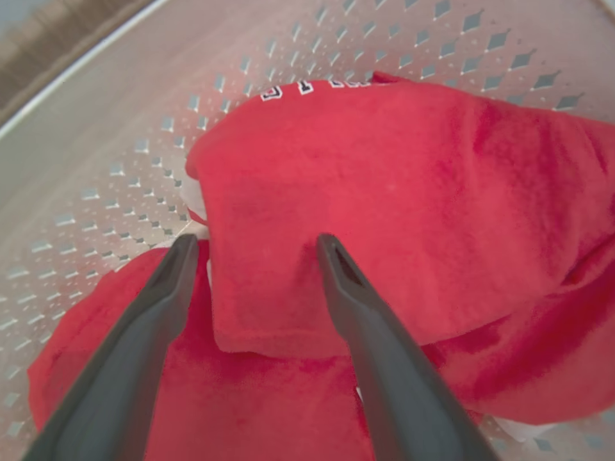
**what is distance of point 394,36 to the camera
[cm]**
roughly 14.3 centimetres

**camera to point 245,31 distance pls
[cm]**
roughly 11.0 centimetres

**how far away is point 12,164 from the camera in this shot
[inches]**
roughly 3.0 inches

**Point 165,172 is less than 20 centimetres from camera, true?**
yes

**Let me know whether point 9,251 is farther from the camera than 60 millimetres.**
yes

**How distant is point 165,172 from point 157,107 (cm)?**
roughly 4.0 centimetres

